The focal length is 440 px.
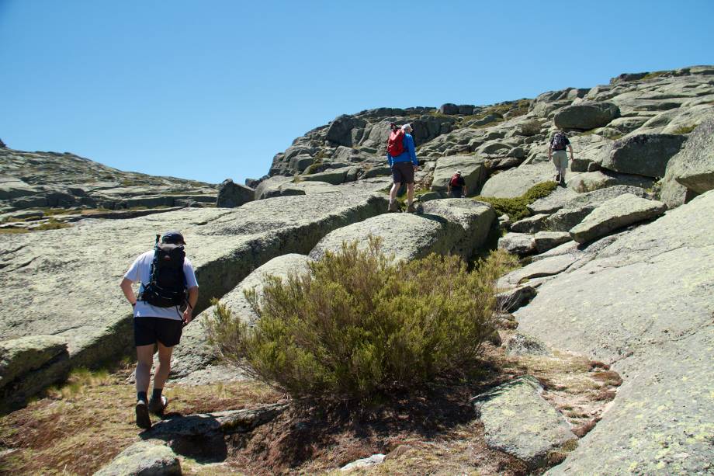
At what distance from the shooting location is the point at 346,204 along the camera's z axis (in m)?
12.6

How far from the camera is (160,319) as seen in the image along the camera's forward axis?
18.1 ft

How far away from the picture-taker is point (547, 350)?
586 cm

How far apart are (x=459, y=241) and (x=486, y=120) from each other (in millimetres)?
72328

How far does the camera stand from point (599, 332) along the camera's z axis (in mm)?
5602

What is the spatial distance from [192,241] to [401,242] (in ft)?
16.5

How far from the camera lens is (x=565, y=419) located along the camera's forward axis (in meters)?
3.92

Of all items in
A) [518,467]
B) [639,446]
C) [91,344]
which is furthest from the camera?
[91,344]

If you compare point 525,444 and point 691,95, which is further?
point 691,95

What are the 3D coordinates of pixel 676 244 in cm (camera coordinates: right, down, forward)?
(501, 10, 693)

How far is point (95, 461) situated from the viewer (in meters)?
4.56

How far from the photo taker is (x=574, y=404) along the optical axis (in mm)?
4301

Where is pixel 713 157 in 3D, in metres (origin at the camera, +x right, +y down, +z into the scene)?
(7.26, -1.64, 9.00)

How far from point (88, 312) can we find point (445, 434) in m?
6.83

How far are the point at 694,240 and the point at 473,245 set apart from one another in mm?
5726

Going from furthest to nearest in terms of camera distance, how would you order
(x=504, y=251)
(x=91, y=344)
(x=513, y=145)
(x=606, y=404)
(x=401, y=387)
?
(x=513, y=145)
(x=504, y=251)
(x=91, y=344)
(x=401, y=387)
(x=606, y=404)

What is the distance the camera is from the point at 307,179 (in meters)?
50.4

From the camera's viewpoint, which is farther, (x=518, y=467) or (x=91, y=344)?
(x=91, y=344)

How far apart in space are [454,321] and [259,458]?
98.0 inches

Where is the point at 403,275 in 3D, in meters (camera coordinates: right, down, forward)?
(0.67, 0.53, 6.29)

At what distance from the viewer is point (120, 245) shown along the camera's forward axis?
34.3 ft

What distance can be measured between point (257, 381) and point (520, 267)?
6.94 metres
